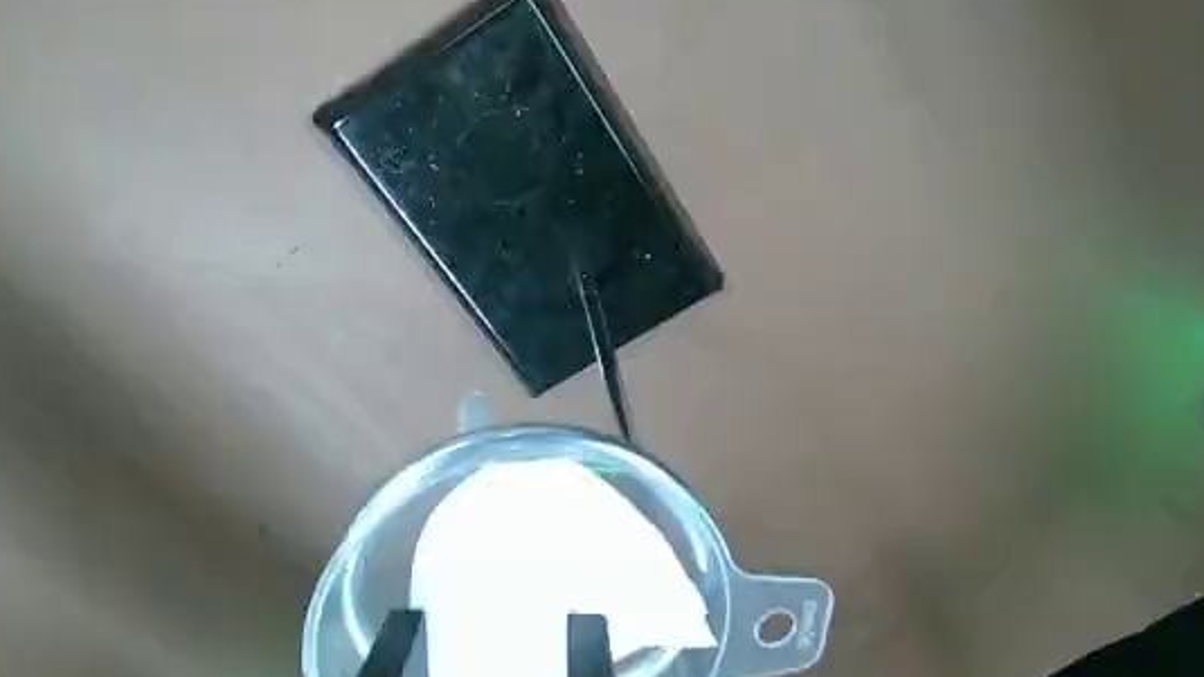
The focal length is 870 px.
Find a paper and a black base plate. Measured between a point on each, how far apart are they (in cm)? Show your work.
Paper: at (534, 540), depth ≈ 16.6 cm
Black base plate: at (489, 136), depth ≈ 44.8 cm
Offset across the image ≈ 14.9 cm
Depth offset = 44.8 − 16.6 = 28.2 cm
Straight-line distance = √(offset across the image² + depth offset²) = √(14.9² + 28.2²) = 31.9 cm
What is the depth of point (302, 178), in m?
0.462
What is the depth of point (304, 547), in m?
0.581
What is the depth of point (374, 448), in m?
0.548
